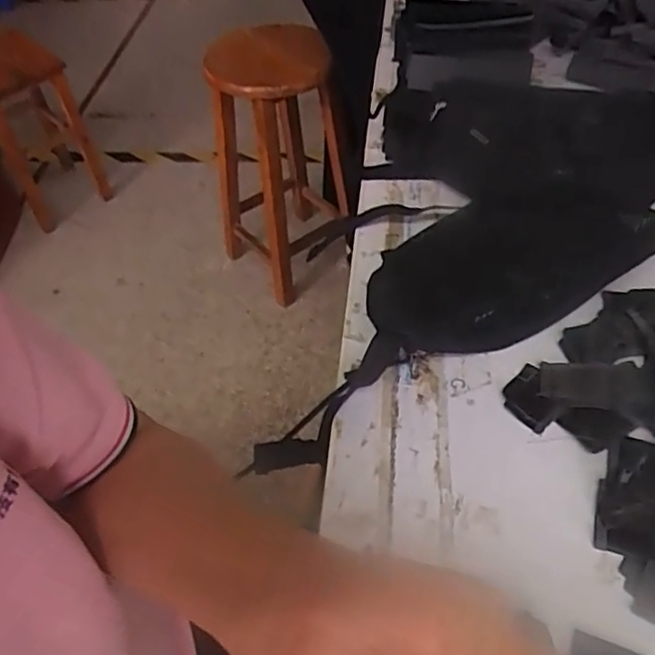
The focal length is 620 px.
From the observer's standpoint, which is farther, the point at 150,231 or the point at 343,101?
the point at 150,231

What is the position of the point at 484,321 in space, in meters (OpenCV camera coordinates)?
(0.142, -0.005, 0.557)

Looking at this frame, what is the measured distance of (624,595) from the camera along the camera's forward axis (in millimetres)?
417

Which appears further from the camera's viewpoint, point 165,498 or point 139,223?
point 139,223

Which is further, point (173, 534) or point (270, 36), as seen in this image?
point (270, 36)

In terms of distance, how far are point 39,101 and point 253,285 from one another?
1.073m

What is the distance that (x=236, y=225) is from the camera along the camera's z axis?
5.752ft

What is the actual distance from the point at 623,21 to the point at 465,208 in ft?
1.602

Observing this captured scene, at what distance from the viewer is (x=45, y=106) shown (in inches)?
85.28

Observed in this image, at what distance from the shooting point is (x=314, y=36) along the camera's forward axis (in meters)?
1.438

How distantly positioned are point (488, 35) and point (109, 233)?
159.7 cm

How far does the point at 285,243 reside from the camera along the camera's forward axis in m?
1.607

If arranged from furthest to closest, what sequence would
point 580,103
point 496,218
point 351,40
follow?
point 351,40 > point 580,103 > point 496,218

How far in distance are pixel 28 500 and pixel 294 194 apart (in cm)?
173.9

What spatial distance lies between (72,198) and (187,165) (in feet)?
1.380

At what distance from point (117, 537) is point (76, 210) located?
2113 millimetres

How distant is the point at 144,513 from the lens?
0.896 ft

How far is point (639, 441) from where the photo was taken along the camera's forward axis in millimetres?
489

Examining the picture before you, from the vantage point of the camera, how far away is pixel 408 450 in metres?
0.499

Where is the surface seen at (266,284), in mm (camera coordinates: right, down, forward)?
(-184, -131, 1864)

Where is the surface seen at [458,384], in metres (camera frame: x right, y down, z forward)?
(0.115, 0.049, 0.538)

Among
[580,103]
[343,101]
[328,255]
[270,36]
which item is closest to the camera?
[580,103]

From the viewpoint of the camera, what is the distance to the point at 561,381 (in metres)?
0.518
